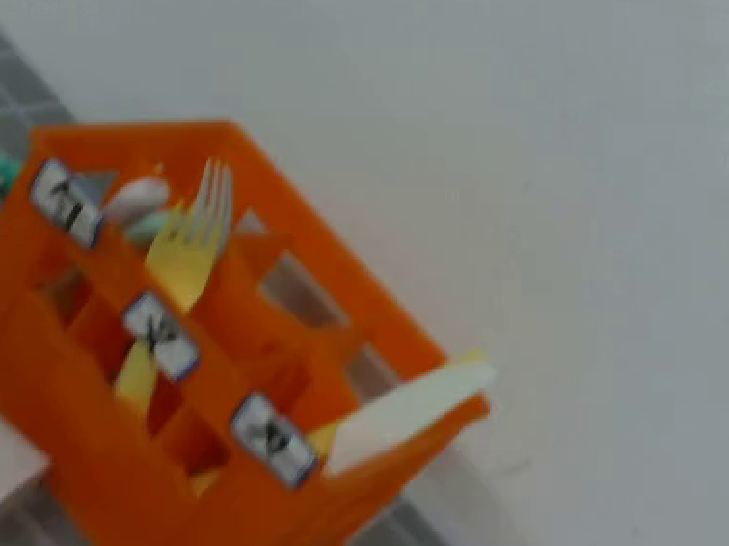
Question: what depth is the holder near (180,487) at
Answer: Its depth is about 464 mm.

Question: How wide must the gripper open to fit around the knife near (405,411)?
Answer: My estimate is 20 mm.

Question: How far from the camera would you say the knife near (405,411) is?
Answer: I'd estimate 450 mm.

